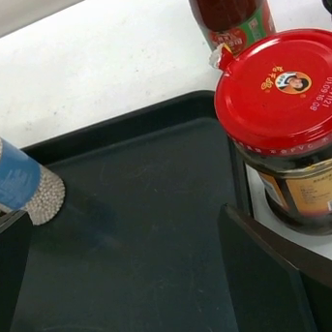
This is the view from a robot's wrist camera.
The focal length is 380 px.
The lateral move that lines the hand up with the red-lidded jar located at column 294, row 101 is 74 millimetres right.
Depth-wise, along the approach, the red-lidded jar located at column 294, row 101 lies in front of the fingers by 46 millimetres.
